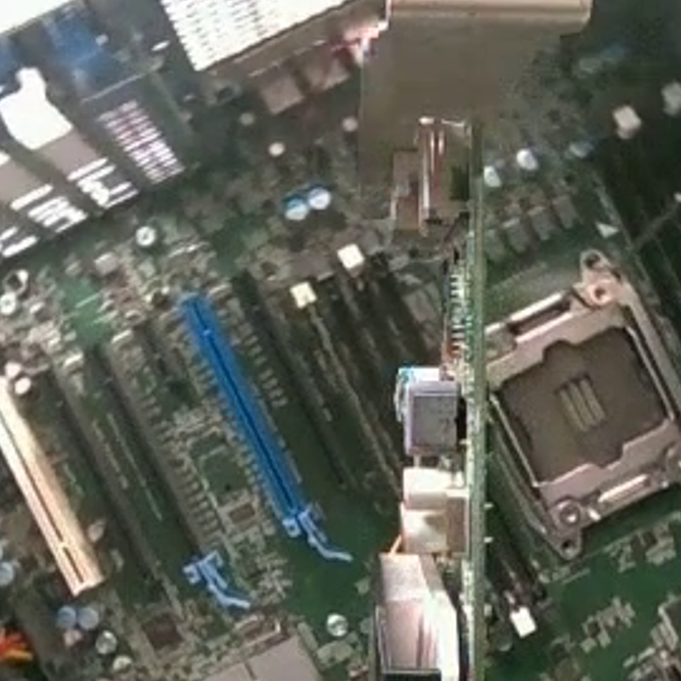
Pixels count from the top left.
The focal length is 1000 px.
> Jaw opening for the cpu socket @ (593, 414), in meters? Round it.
0.07 m.
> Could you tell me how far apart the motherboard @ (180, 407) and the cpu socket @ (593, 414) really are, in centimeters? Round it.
16 cm.
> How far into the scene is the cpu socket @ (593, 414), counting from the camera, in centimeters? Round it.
38 cm.
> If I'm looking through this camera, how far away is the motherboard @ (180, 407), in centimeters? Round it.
38 cm.
